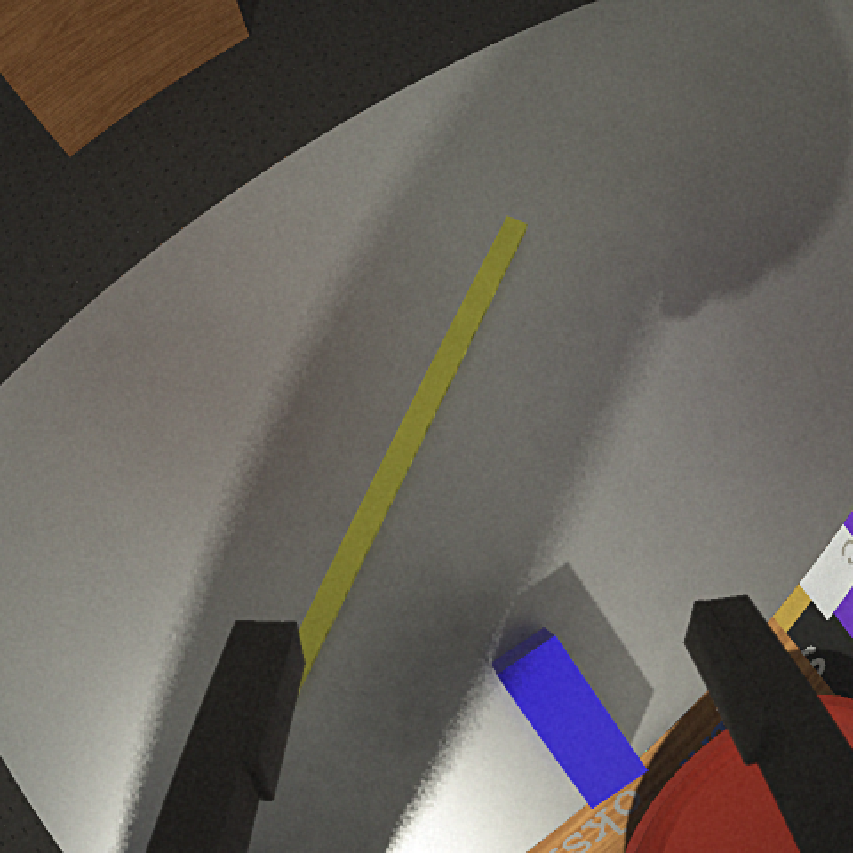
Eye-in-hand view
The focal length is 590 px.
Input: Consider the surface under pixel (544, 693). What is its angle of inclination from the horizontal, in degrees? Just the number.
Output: 0
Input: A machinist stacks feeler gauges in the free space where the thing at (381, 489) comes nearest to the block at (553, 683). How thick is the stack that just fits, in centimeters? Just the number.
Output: 5.5
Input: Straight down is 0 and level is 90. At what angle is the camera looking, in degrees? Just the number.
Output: 14
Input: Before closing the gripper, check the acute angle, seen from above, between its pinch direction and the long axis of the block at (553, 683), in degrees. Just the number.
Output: 59
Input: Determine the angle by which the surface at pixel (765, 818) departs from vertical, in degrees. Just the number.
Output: 90
